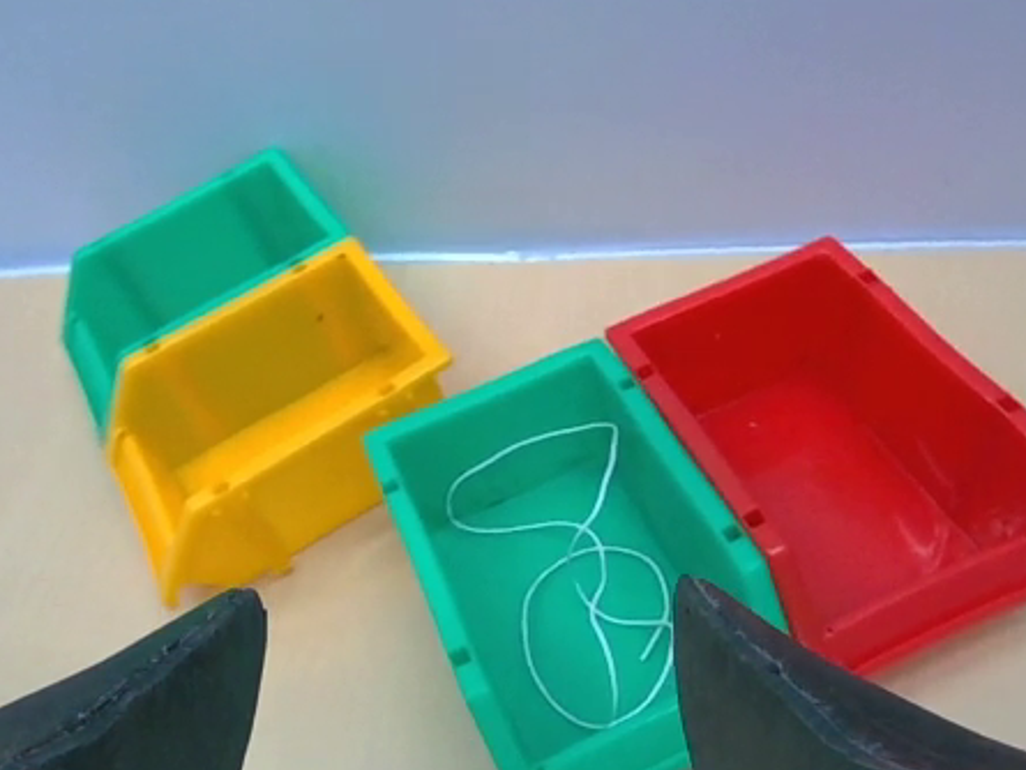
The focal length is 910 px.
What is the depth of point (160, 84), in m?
0.540
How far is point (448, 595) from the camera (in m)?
0.349
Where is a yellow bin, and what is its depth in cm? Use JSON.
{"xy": [245, 411], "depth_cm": 52.4}
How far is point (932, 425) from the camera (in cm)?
39.1
